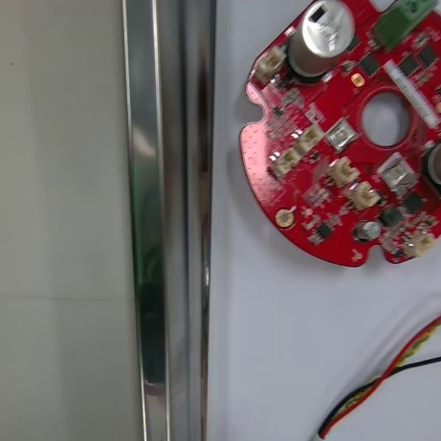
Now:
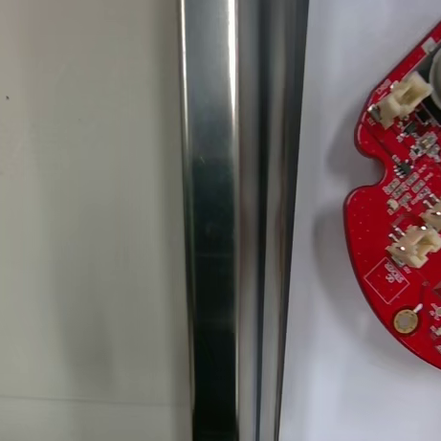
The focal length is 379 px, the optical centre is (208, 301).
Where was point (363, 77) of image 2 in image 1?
[255, 54]
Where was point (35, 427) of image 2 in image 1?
[23, 322]
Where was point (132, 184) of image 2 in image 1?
[99, 127]
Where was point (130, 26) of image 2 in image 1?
[98, 15]
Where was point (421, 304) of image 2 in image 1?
[295, 206]
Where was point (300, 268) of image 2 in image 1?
[219, 190]
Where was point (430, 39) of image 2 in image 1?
[291, 28]
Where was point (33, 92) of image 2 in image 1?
[29, 59]
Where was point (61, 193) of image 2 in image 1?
[47, 134]
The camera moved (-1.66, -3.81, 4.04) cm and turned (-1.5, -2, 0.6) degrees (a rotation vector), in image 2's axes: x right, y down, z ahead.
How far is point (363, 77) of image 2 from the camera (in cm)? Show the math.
Same point in image 1: (255, 54)
Lens distortion: small
Corrected for the turn = (255, 54) rotated by (1.5, 2, -0.6) degrees = (267, 38)
Shift in x = 267 - 363 = -96 px
Pixels from centre = 267 - 208 = 59 px
Depth = (focal length × move right - pixels from centre × move ahead) / shift = (379 × (-1.66) - 59 × 4.04) / (-96) = (-629.14 - 238.36) / (-96) = -867.5 / (-96) = 9.0 cm
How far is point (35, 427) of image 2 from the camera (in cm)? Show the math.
Same point in image 1: (23, 322)
Lens distortion: small
Corrected for the turn = (23, 322) rotated by (1.5, 2, -0.6) degrees = (39, 314)
Shift in y = 314 - 427 = -113 px
Pixels from centre = 314 - 301 = 13 px
Depth = (focal length × move down - pixels from centre × move ahead) / shift = (379 × (-3.81) - 13 × 4.04) / (-113) = (-1443.99 - 52.52) / (-113) = -1496.51 / (-113) = 13.2 cm
